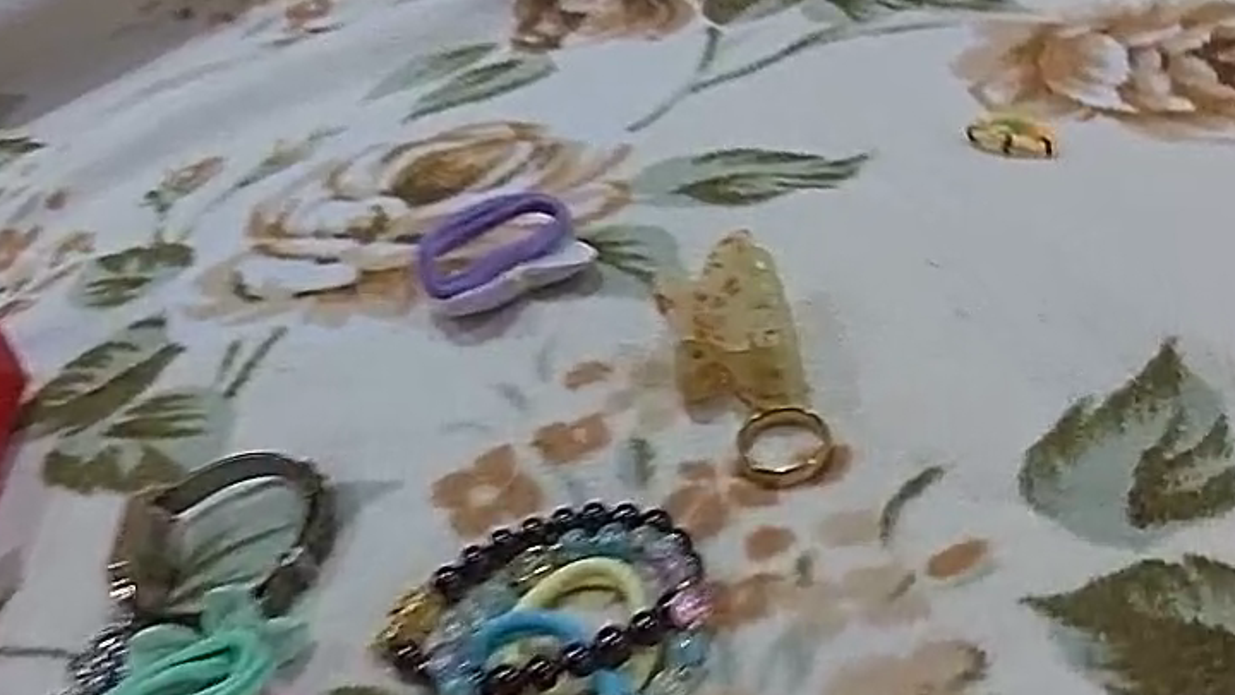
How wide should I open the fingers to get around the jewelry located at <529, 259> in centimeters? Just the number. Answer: 4.9
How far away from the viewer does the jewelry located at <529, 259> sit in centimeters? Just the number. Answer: 31.0
